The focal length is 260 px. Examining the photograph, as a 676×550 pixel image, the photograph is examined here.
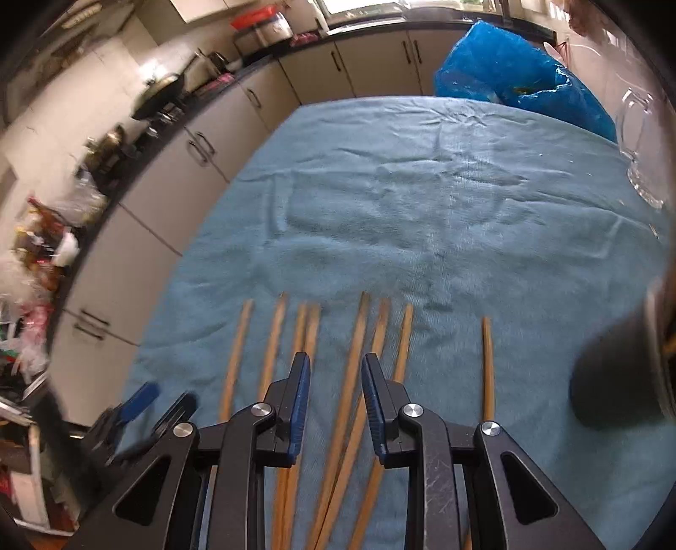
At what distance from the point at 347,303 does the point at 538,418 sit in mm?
170

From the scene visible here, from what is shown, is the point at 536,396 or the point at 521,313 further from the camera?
the point at 521,313

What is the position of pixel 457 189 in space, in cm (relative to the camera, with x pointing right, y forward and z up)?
(12.1, 21.8, 10.1)

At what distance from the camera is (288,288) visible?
226mm

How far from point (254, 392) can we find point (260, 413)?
0.421 ft

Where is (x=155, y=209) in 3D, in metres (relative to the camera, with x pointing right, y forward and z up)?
(-0.641, 0.738, 0.301)

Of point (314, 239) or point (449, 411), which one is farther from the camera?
point (314, 239)

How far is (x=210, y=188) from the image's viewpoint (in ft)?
3.08

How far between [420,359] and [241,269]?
19.2 centimetres

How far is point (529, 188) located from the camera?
192 mm

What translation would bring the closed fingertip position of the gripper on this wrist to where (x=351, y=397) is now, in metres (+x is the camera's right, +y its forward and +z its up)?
(0.011, 0.039, -0.035)

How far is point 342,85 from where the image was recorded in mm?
1085

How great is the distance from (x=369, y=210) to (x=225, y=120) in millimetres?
1067

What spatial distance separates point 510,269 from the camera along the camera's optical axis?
0.556ft

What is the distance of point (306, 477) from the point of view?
14.9cm

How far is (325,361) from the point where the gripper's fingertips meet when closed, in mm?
59

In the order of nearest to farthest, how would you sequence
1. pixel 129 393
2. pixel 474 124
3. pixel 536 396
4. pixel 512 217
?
pixel 536 396, pixel 512 217, pixel 129 393, pixel 474 124

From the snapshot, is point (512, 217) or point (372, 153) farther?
point (372, 153)

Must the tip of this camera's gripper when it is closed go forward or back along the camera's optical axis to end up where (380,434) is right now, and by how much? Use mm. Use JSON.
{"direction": "back", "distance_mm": 56}

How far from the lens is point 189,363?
8.82 inches

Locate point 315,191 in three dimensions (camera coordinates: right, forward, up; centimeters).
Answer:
(-2.0, 27.6, 11.4)

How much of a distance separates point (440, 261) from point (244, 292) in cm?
17.9

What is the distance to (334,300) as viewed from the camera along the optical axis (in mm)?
207

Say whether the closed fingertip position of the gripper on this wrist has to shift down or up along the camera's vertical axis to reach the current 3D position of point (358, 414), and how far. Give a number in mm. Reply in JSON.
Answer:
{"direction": "down", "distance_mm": 44}

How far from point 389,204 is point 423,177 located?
2.07 inches

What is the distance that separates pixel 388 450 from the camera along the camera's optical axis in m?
0.07

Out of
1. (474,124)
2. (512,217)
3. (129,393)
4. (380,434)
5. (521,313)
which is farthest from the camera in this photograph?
(474,124)
